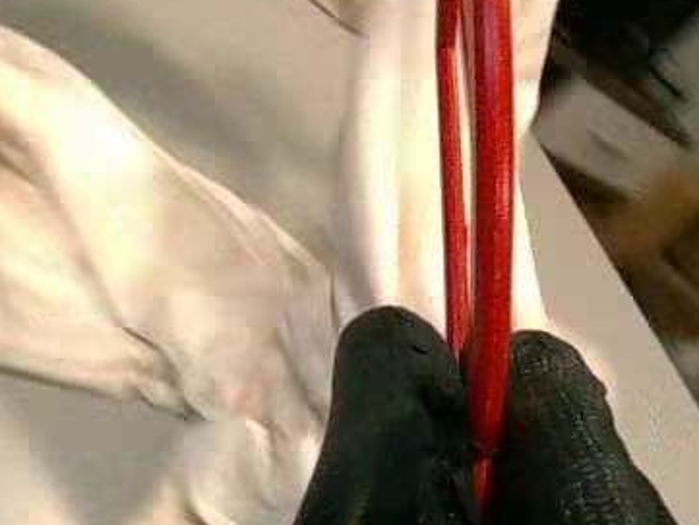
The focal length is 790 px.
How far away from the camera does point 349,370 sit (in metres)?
0.079

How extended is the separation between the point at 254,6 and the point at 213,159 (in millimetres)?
196

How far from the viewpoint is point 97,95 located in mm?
291

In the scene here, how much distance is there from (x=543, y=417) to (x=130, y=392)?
21.8 cm

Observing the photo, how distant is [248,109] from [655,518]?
0.395 meters

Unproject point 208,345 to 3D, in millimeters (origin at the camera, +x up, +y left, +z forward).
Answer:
(-28, 48, 270)

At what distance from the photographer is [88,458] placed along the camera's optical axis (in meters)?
0.244

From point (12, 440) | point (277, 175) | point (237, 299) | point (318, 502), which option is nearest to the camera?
point (318, 502)

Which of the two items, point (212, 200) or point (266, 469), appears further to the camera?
point (212, 200)

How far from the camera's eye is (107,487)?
24.2cm

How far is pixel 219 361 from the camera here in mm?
269

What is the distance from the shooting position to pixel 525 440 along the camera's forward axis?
2.73 inches

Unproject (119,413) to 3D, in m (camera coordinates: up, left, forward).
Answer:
(-0.049, 0.075, 0.261)

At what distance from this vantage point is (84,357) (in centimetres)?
26.1

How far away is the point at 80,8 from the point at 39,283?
0.196m

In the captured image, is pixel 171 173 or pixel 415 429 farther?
pixel 171 173

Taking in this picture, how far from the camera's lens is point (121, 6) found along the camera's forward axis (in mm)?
422
